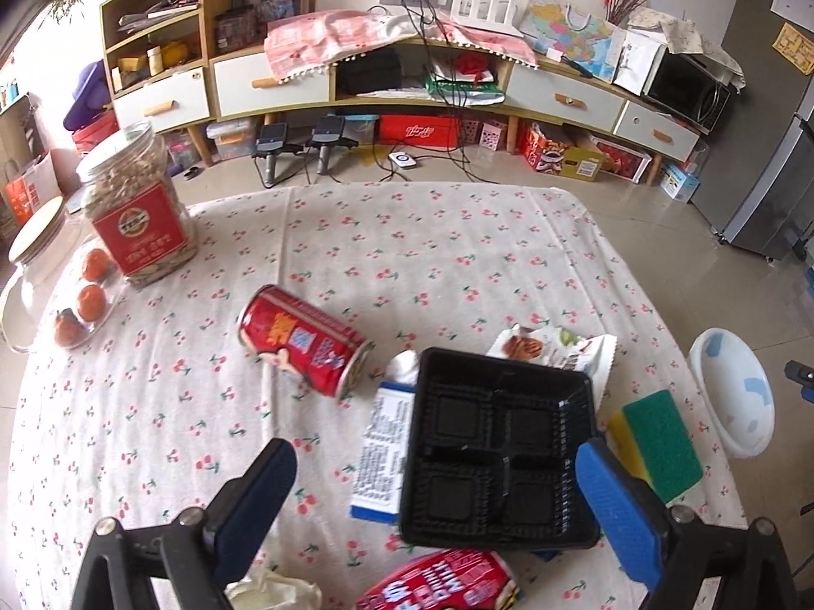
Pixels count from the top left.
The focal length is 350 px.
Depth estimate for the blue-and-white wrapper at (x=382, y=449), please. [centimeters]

20.2 cm

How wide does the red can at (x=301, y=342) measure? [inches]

1.7 in

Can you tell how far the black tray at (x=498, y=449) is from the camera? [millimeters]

185 mm

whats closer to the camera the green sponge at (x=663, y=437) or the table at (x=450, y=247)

the green sponge

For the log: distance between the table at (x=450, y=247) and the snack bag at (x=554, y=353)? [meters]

0.145 m

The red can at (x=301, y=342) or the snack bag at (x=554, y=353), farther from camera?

the snack bag

